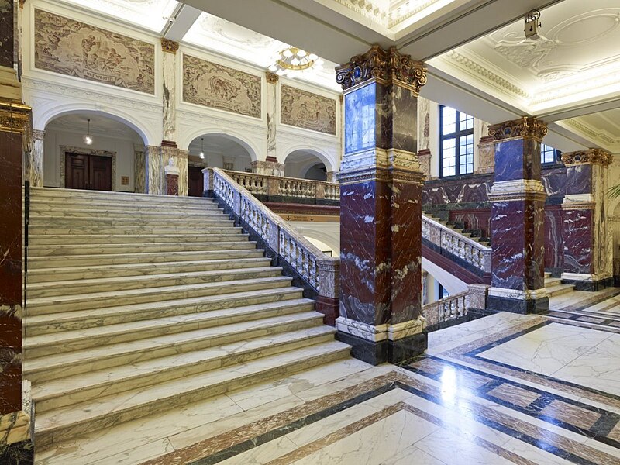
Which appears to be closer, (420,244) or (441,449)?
(441,449)

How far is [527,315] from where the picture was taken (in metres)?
6.94

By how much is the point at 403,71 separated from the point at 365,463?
4.20m

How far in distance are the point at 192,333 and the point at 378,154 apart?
3091 mm

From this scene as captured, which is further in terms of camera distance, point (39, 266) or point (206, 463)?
point (39, 266)

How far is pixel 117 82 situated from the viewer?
462 inches

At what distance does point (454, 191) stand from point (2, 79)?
42.4 ft

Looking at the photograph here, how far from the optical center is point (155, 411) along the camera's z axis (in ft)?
10.6

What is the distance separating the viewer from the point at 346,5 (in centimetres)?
367

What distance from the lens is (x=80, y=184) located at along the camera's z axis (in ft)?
48.7

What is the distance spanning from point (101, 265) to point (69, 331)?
1.62 meters

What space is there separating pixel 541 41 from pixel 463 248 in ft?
16.9

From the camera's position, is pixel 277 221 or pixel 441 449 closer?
pixel 441 449

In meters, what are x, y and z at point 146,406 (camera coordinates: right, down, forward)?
(-1.43, 1.53, 3.18)

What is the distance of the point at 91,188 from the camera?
49.3ft

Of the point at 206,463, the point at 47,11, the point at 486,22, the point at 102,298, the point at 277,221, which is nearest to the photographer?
the point at 206,463

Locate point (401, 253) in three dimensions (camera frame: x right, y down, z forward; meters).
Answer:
(1.13, 0.27, 4.51)

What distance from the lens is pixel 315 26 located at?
3.78 metres

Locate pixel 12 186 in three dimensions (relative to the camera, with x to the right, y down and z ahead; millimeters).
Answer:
(-1943, -301, 2361)

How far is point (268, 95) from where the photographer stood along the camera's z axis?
15.0 m

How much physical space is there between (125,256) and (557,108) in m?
7.88

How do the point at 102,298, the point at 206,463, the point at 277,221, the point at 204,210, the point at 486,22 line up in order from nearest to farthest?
the point at 206,463 → the point at 486,22 → the point at 102,298 → the point at 277,221 → the point at 204,210

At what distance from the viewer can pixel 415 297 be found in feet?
15.3
